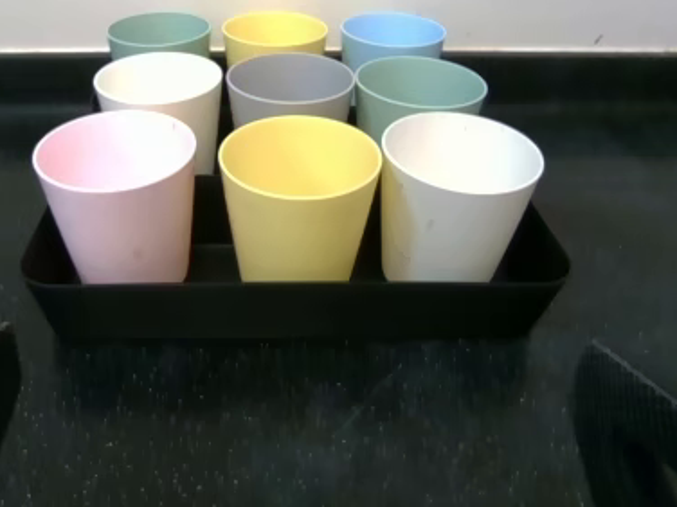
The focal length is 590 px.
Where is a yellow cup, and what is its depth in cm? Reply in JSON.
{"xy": [299, 162], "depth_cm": 29.8}
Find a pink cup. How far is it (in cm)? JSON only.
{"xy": [116, 157], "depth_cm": 30.6}
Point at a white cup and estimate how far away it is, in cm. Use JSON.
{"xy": [463, 162], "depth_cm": 30.0}
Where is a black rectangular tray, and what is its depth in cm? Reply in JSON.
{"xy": [215, 306], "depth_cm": 27.1}
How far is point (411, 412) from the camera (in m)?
0.256
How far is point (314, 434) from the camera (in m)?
0.247
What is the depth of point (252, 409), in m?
0.257
